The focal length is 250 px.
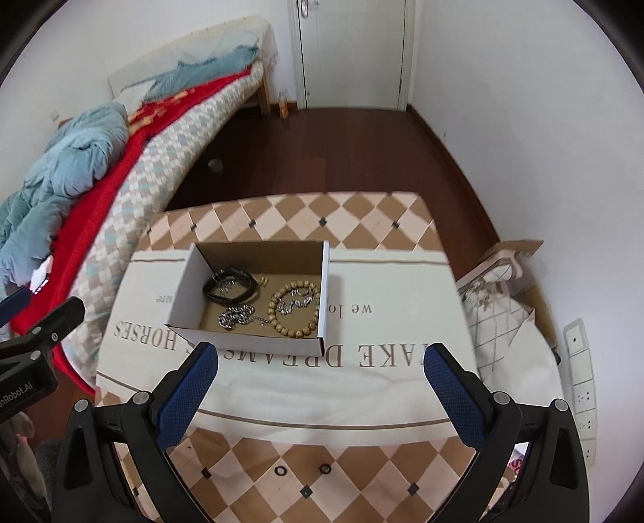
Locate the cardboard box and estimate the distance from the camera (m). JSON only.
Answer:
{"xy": [258, 338], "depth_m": 0.237}

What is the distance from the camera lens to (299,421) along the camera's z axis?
24.4 centimetres

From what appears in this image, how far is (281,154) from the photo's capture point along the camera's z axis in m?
1.347

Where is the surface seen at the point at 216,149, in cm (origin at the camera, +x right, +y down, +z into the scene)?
(-72.2, -86.1, 146.5)

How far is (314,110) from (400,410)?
2.140m

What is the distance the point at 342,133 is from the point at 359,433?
1683 mm

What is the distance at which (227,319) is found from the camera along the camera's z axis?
1.014 ft

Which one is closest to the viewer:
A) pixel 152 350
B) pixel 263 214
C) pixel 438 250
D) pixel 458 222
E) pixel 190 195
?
pixel 152 350

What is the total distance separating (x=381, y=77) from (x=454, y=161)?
105.0 cm

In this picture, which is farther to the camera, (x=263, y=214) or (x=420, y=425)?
(x=263, y=214)

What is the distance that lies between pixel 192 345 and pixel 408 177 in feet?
4.121

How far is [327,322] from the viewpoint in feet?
1.015

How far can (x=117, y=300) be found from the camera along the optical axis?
0.336 m

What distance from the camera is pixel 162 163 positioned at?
576 mm

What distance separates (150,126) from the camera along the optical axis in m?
0.745

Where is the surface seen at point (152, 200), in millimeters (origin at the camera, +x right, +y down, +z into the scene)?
(-433, -190, 513)

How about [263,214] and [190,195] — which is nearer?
[263,214]

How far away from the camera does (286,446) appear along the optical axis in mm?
227
